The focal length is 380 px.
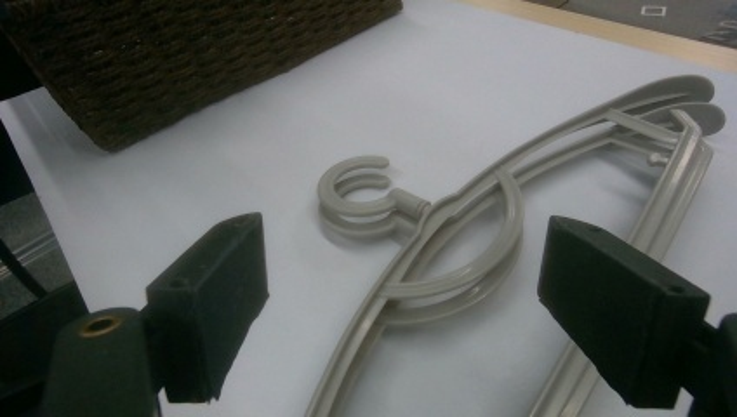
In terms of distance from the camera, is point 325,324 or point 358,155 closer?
point 325,324

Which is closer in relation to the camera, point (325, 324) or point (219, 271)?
point (219, 271)

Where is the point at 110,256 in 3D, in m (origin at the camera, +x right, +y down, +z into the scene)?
(-0.177, 0.033, 0.258)

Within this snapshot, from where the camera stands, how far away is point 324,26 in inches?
16.19

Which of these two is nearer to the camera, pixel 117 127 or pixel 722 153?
pixel 722 153

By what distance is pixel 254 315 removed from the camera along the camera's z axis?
87 millimetres

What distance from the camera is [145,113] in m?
0.335

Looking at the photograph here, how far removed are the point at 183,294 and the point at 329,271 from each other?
0.172 meters

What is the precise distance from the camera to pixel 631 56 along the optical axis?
0.358m

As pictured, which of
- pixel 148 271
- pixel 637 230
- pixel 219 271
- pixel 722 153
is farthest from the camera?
pixel 722 153

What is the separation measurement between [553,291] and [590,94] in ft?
0.986

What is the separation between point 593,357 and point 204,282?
0.265ft

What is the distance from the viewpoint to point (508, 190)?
0.766ft

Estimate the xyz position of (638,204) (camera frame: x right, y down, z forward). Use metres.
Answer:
(0.177, -0.003, 0.245)

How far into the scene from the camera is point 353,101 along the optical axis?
1.163 feet

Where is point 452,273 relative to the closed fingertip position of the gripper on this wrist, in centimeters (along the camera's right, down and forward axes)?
(3.5, 2.7, 8.2)

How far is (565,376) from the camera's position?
160 millimetres

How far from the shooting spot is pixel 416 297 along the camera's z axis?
0.190m

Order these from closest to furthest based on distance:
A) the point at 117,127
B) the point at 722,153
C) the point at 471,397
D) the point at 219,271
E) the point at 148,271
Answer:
the point at 219,271 → the point at 471,397 → the point at 148,271 → the point at 722,153 → the point at 117,127

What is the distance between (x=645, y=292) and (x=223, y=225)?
0.284 ft

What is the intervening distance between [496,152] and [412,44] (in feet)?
0.640

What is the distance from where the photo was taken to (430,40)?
42.1 cm

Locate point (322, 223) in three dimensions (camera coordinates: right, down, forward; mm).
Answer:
(-31, 10, 260)

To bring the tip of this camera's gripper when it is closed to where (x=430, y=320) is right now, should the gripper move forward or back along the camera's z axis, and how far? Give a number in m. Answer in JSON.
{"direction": "forward", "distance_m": 0.080}

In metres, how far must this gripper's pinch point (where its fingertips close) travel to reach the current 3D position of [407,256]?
0.099

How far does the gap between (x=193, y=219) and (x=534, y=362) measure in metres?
0.237

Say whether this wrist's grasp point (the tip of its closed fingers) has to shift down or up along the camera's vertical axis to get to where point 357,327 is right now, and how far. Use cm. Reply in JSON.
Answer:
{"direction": "down", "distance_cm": 5.2}
